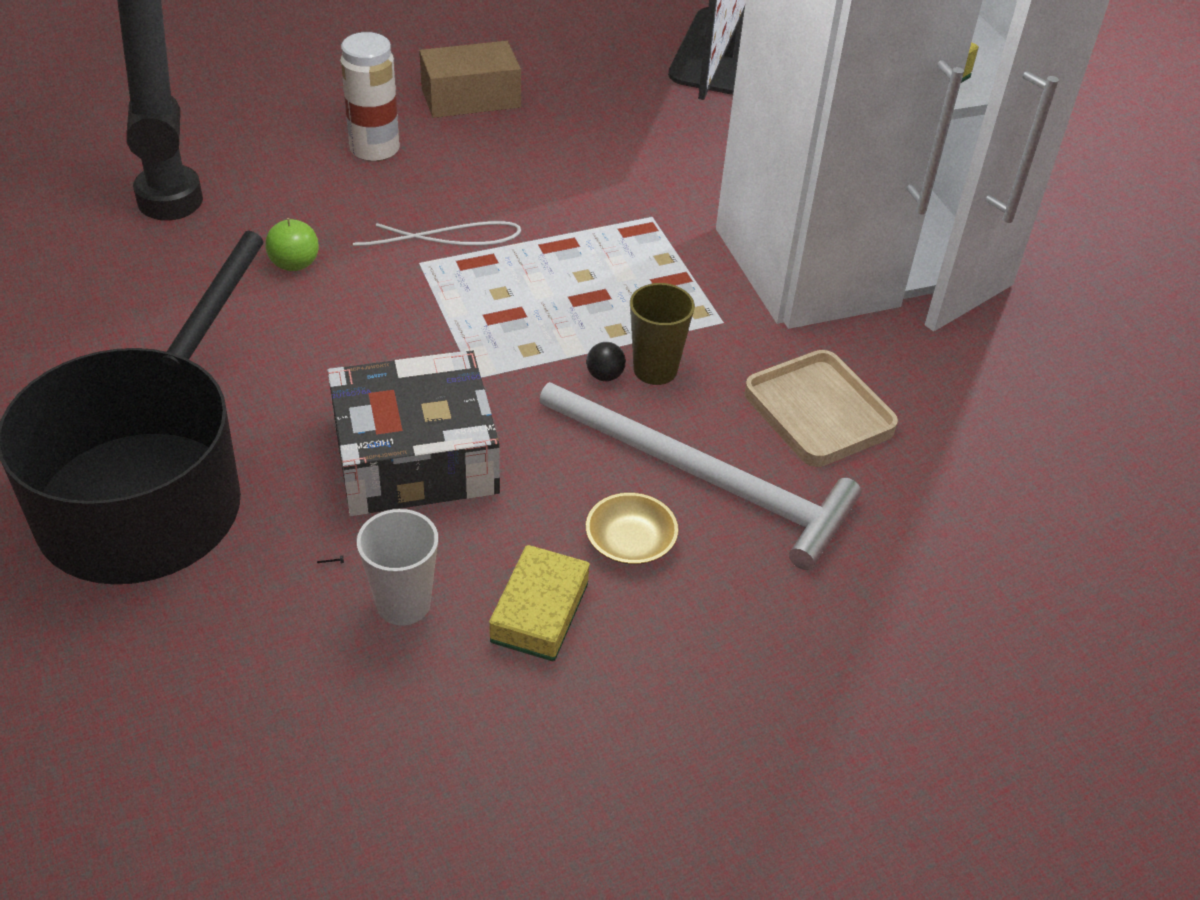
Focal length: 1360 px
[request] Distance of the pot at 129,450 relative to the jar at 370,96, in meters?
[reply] 0.56 m.
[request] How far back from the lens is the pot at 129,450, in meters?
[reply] 1.36 m.
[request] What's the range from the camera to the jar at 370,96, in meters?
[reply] 1.66 m.
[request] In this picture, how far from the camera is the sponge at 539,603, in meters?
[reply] 1.21 m.
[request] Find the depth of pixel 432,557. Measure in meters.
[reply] 1.18 m.
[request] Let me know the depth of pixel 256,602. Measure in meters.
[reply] 1.24 m.
